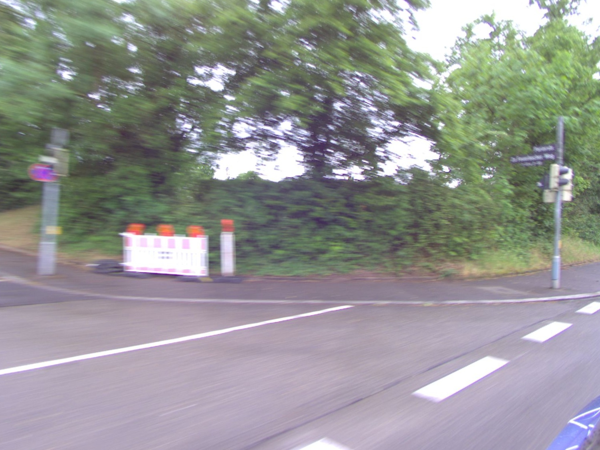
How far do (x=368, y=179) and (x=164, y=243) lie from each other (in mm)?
5470

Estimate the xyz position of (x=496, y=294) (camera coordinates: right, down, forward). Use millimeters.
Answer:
(4270, 1465, 9118)

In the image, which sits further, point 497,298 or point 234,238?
point 234,238

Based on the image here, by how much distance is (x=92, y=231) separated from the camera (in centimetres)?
1205

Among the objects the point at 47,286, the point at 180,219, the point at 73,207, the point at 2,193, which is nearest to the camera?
the point at 47,286

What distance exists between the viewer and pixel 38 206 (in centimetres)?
1422

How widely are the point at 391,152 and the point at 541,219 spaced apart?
401 inches

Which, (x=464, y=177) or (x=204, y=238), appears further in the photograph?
(x=464, y=177)

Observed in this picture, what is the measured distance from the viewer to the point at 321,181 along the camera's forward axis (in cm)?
1066

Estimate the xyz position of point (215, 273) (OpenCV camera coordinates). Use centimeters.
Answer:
(-216, 119, 997)

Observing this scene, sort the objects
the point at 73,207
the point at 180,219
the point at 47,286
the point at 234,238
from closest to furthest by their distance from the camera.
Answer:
the point at 47,286
the point at 234,238
the point at 180,219
the point at 73,207

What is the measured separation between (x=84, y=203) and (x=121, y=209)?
1179 mm

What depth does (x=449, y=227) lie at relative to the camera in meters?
11.3

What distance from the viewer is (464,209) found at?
11.7 m

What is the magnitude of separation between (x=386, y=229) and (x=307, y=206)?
7.15 ft

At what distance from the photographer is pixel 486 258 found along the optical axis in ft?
39.6

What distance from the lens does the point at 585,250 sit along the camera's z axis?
59.3ft

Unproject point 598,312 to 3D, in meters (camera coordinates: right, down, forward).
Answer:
(5.54, 1.56, 7.95)

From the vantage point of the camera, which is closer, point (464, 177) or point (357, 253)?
point (357, 253)

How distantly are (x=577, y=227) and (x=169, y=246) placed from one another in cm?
1990

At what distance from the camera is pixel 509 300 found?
28.6 feet

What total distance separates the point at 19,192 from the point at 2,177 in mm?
866

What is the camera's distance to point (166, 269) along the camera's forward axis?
9813 millimetres
